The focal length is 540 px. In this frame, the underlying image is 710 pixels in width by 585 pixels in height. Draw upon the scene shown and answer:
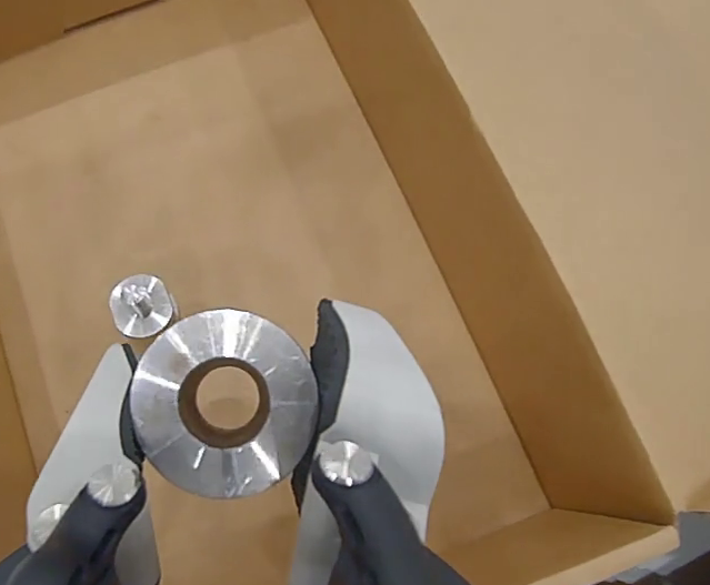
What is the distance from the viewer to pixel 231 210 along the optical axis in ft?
0.832

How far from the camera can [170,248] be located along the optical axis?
0.800 ft

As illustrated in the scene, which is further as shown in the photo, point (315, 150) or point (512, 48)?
point (315, 150)

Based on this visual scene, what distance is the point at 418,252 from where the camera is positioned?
258mm

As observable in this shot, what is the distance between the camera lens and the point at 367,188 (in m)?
0.266

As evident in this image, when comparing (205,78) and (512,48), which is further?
(205,78)

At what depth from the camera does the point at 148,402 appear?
0.101 meters

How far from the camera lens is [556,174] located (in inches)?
8.35

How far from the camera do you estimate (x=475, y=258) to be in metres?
0.229

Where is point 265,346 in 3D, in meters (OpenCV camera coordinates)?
(-0.019, 0.011, 0.110)

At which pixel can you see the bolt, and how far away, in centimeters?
(145, 303), 18.5 centimeters

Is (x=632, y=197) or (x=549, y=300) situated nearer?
(x=549, y=300)

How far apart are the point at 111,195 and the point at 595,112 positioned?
0.217 meters

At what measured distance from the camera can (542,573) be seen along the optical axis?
16.4 cm

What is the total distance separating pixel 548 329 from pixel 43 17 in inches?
11.00

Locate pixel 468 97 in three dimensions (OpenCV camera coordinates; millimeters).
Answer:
(39, -70, 209)

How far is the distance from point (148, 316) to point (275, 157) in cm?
11.4

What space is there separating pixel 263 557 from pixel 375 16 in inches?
9.25
